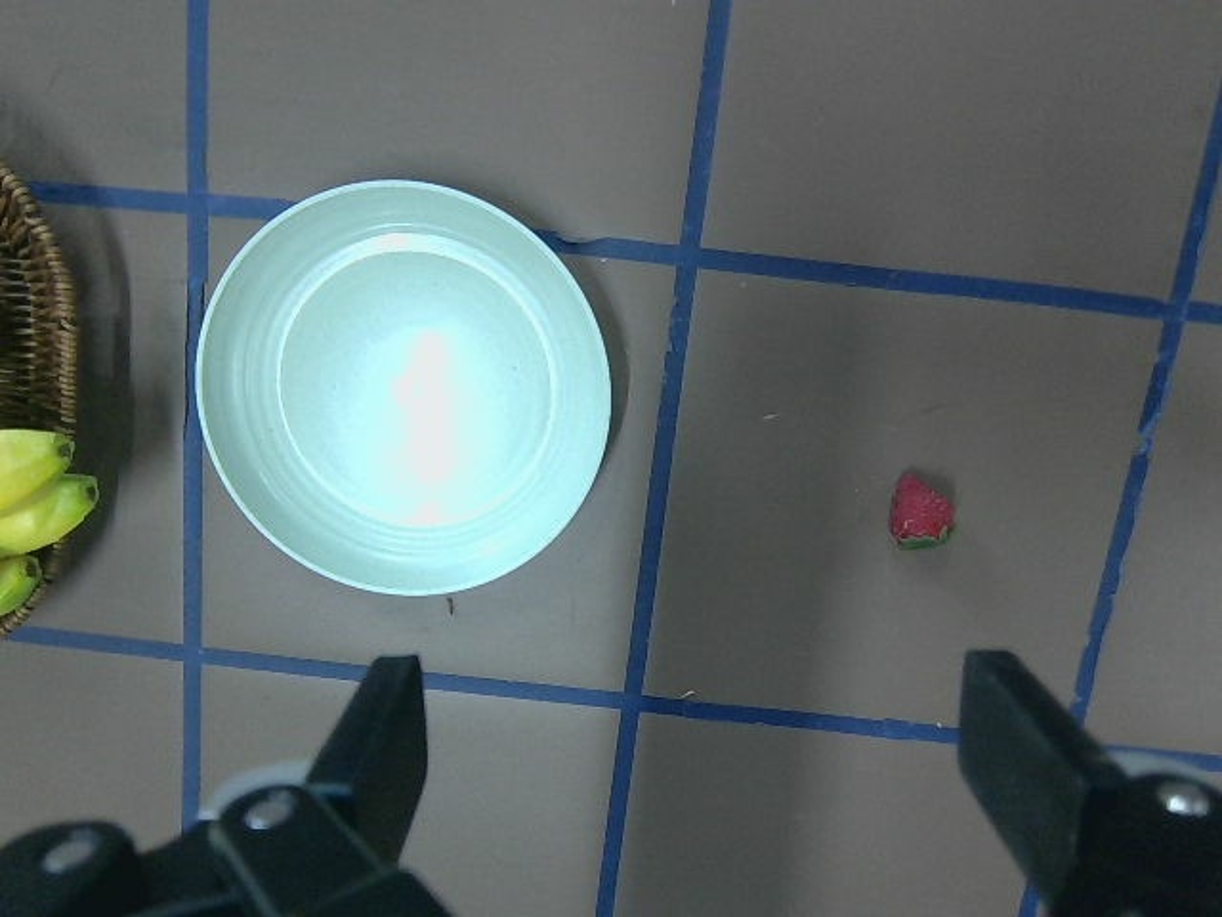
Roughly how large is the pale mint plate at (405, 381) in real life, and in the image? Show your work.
Real size ≈ 19.7 cm
Opposite edges: (197, 387), (610, 387)
Size in the image = 610 - 197 = 413 px
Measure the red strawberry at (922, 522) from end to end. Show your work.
Real size ≈ 3.3 cm
Opposite edges: (922, 480), (922, 547)
Size in the image = 547 - 480 = 67 px
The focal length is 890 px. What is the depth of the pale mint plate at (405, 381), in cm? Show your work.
Distance from the camera = focal length · real size / size in the image = 890 · 19.7 / 413 = 42.5 cm
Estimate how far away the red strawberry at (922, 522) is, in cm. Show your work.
Distance from the camera = focal length · real size / size in the image = 890 · 3.3 / 67 = 43.8 cm
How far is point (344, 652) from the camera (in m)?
0.48
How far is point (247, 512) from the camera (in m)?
0.43
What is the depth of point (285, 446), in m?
0.45
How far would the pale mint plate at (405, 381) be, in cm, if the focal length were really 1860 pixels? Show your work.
Distance from the camera = focal length · real size / size in the image = 1860 · 19.7 / 413 = 88.7 cm
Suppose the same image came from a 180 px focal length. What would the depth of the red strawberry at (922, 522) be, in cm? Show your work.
Distance from the camera = focal length · real size / size in the image = 180 · 3.3 / 67 = 8.9 cm
